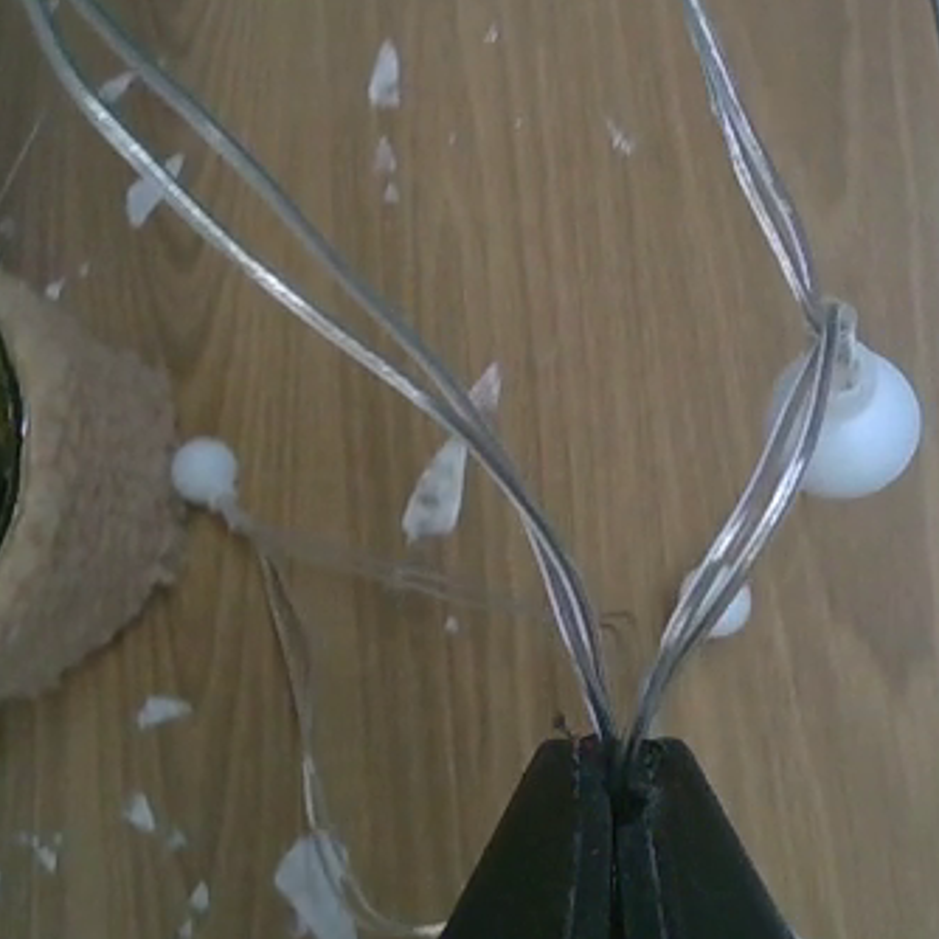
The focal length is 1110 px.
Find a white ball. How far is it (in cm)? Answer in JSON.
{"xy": [206, 470], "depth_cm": 27.0}
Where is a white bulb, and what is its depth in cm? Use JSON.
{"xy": [870, 437], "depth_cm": 24.6}
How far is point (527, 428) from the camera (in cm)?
26.6
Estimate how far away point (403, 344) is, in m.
0.27
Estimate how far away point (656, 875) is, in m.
0.07
